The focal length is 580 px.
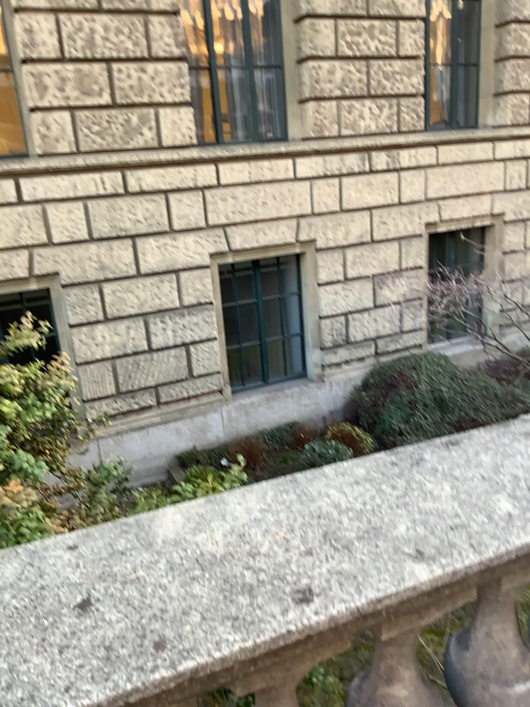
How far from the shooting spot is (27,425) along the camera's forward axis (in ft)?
6.74

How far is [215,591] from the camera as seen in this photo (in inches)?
30.6

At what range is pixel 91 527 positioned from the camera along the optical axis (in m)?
0.98

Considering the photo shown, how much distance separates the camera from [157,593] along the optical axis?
2.53 feet

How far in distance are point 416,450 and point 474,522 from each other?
23 centimetres

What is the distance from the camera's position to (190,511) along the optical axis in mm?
964

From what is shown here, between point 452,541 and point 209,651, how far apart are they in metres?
0.40

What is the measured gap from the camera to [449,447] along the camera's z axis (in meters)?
1.13

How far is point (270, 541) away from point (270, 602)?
4.5 inches

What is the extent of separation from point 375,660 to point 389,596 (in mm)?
428

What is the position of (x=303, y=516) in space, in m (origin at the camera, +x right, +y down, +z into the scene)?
(0.06, 0.27, 0.93)

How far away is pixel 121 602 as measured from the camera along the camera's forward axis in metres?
0.76

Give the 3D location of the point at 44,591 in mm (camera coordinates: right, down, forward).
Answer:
(-292, 326, 775)

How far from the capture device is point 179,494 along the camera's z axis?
1428 mm

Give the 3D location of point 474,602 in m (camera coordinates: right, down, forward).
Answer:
(0.43, 0.52, 1.19)

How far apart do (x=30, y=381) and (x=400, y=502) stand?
146 cm

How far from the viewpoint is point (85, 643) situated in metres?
0.69
